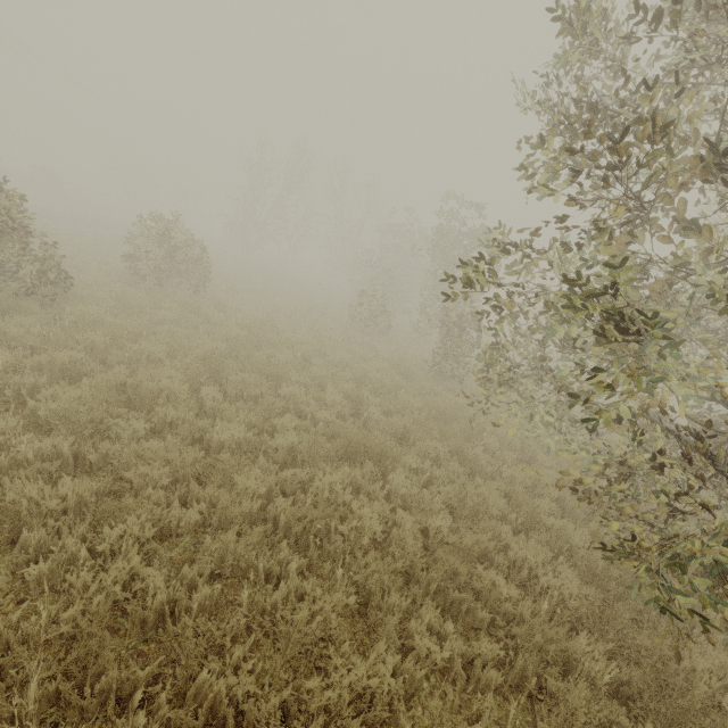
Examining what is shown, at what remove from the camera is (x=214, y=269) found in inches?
859

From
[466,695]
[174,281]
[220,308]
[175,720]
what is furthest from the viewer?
[174,281]

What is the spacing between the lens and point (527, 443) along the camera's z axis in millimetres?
8914

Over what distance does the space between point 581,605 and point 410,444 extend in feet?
12.9

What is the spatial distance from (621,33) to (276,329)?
11186 millimetres

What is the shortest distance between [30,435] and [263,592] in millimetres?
3585

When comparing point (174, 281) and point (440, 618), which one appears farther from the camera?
point (174, 281)

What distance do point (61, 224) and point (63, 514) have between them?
24.0 metres

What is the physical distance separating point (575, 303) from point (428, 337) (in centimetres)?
1887

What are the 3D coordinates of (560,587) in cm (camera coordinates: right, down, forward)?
(261, 297, 484)

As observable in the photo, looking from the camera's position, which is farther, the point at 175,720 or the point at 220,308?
the point at 220,308

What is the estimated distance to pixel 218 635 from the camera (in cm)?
307

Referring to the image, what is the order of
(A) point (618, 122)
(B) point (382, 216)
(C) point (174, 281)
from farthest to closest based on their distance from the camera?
(B) point (382, 216) → (C) point (174, 281) → (A) point (618, 122)

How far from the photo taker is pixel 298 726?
7.88 feet

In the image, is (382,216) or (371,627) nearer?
(371,627)

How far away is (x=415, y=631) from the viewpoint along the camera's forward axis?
12.2 ft

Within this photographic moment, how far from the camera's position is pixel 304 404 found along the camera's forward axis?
741cm

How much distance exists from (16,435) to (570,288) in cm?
687

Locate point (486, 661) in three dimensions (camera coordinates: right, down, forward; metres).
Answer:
(1.24, 3.03, 3.71)

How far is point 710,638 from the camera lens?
3365 millimetres

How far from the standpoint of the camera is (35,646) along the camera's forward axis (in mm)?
2840

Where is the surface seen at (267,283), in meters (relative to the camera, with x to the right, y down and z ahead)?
(-5.95, -4.96, 22.53)
